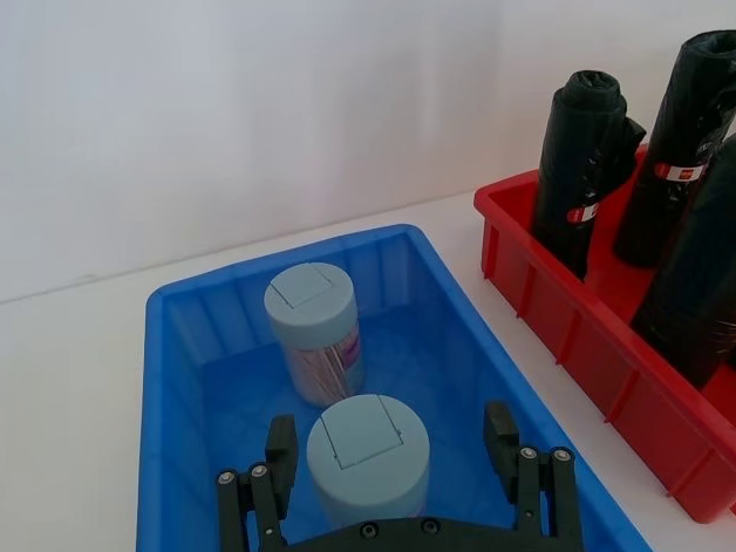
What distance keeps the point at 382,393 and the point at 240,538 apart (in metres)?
0.166

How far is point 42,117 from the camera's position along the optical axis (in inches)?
11.95

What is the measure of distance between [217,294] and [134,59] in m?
0.165

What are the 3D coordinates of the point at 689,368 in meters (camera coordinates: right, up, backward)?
(0.158, -0.046, -0.224)

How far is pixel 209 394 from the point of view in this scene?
0.975 feet

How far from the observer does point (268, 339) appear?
1.061 ft

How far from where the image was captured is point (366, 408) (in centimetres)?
18.9

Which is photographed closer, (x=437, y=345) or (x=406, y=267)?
(x=437, y=345)

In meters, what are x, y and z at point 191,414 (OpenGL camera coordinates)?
(-0.099, -0.078, -0.260)

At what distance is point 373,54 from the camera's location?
1.146 ft

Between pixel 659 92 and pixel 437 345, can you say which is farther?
pixel 659 92

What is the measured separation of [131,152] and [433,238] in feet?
0.817

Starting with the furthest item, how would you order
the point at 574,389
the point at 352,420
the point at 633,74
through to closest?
1. the point at 633,74
2. the point at 574,389
3. the point at 352,420

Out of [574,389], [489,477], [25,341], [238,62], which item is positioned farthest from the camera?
[25,341]

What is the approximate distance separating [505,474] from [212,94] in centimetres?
30.8

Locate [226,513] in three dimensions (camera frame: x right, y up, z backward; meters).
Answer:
(-0.044, -0.074, -0.143)

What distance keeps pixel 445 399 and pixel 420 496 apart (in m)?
0.109

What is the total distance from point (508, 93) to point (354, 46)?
150 mm

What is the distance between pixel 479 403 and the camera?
251 mm

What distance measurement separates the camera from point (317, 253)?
296 millimetres

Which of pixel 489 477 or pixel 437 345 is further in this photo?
pixel 437 345

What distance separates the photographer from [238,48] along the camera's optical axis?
317mm

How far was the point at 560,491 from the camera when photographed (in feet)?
0.457
